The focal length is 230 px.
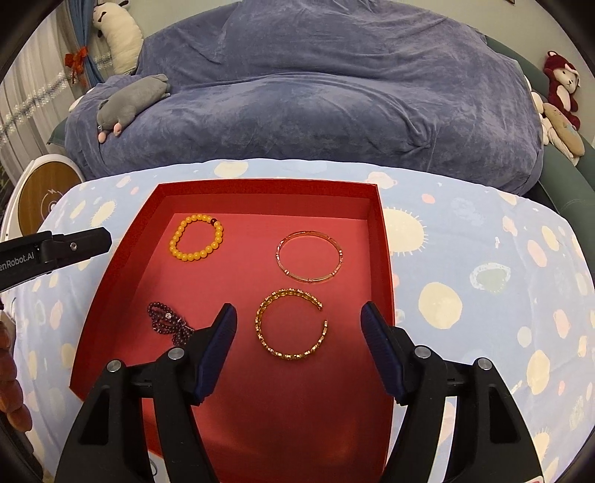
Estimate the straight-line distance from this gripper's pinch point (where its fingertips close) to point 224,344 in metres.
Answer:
0.049

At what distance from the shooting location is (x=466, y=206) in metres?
0.245

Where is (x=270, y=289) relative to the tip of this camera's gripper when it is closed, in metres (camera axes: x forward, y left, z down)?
(0.066, 0.025, -0.002)

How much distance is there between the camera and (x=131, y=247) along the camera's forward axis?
0.623 feet

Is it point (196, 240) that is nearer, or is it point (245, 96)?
point (196, 240)

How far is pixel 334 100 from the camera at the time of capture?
0.593 metres

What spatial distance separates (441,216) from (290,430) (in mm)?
267

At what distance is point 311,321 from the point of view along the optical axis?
17.7 cm

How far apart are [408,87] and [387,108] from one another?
0.302m

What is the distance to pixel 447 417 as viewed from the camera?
0.116 metres

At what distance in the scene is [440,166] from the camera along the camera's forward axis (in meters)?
0.631

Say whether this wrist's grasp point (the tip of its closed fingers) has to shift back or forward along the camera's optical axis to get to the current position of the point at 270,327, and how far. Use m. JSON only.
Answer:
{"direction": "forward", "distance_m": 0.047}

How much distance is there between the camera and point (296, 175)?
0.948ft

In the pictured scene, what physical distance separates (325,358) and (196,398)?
117 millimetres

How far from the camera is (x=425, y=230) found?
225 millimetres

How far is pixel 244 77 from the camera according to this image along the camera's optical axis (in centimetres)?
83.3

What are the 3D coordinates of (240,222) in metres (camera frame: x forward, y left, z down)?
(0.242, 0.063, -0.030)

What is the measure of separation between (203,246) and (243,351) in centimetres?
11.8

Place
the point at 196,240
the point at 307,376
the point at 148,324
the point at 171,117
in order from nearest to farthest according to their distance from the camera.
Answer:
the point at 307,376 < the point at 148,324 < the point at 196,240 < the point at 171,117

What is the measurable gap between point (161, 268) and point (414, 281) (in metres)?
0.253

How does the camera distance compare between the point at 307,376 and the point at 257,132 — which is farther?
the point at 257,132

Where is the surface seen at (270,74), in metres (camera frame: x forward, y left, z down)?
(0.799, 0.127, -0.777)

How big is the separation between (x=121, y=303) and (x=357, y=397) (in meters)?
0.228

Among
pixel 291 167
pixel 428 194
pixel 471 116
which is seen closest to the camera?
pixel 428 194

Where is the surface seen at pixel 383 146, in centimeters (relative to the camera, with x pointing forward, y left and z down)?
(63.6, -26.7, -32.7)

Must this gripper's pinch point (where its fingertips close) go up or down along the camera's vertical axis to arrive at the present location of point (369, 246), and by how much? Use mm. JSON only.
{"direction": "up", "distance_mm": 40}

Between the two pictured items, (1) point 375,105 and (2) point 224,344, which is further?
(1) point 375,105
